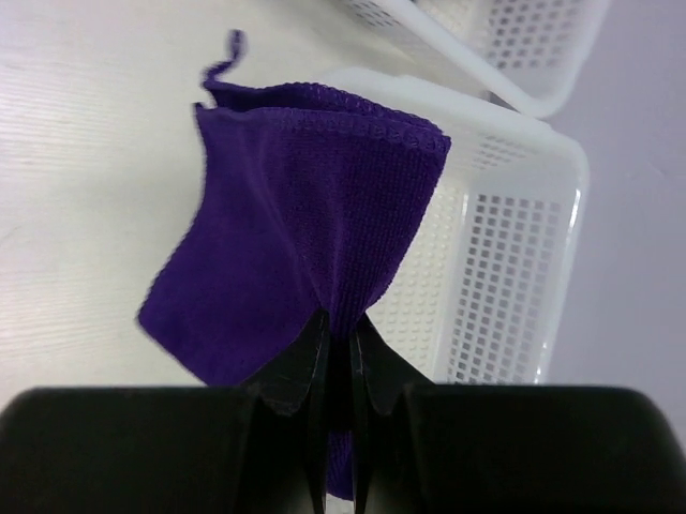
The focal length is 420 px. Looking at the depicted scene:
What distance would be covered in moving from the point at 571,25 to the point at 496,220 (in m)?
0.166

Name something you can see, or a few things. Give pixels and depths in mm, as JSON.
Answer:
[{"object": "towel", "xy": [311, 214], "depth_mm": 138}]

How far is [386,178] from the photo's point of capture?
0.123 m

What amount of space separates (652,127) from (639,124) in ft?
0.035

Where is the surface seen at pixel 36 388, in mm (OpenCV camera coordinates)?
(-206, 90, 282)

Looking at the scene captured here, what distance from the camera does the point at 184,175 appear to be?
0.299 m

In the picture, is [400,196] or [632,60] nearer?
[400,196]

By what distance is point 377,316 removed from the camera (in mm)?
400

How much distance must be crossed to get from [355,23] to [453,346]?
12.32 inches

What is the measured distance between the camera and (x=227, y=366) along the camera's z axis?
0.602 ft

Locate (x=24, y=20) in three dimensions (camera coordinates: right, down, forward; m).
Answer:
(-0.184, -0.136, 0.242)

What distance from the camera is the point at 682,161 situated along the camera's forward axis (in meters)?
0.310

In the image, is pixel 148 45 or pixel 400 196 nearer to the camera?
pixel 400 196

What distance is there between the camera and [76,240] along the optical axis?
10.86 inches

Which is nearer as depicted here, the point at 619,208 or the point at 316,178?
the point at 316,178

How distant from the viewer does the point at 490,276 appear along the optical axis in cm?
40.3

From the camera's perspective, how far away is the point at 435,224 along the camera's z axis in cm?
41.2

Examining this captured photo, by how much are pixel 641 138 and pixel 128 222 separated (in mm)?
395
